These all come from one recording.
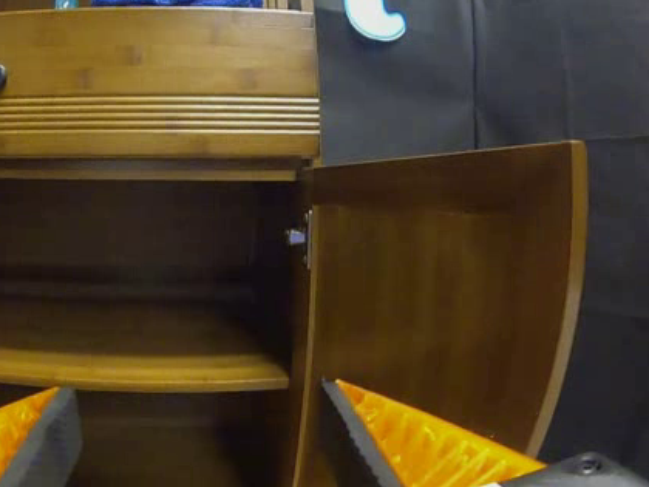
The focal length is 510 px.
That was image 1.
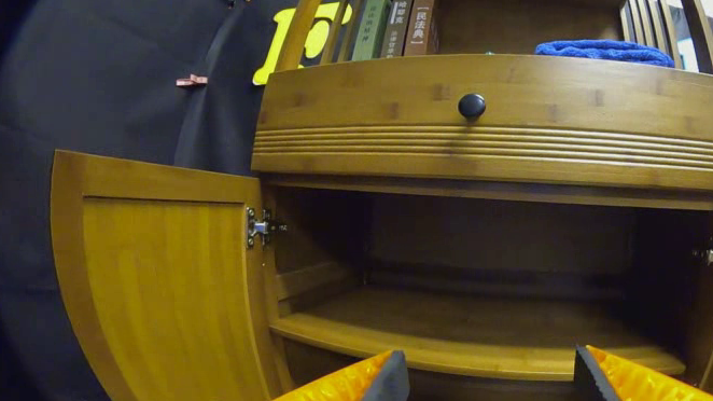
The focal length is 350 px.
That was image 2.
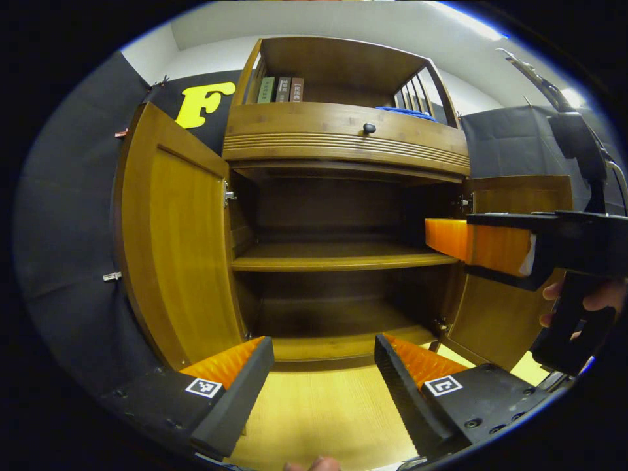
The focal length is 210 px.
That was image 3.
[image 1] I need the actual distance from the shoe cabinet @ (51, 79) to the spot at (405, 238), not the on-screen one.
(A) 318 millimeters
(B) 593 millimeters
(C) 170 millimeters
A
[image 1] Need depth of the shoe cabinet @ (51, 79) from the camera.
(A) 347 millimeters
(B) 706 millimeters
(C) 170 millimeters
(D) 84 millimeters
A
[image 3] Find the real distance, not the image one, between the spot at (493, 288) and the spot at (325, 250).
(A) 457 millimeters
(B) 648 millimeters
A
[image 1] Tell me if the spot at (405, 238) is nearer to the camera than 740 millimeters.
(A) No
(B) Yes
B
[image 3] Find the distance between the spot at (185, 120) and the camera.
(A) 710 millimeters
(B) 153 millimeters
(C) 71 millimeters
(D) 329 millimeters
A
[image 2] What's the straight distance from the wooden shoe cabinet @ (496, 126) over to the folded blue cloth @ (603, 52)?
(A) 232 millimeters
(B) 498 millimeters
A
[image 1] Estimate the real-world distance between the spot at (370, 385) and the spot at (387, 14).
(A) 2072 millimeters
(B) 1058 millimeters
B
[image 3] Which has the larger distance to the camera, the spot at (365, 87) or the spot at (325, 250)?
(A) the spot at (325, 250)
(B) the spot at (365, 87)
B
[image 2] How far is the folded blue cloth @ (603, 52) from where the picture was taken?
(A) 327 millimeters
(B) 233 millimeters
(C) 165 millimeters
A
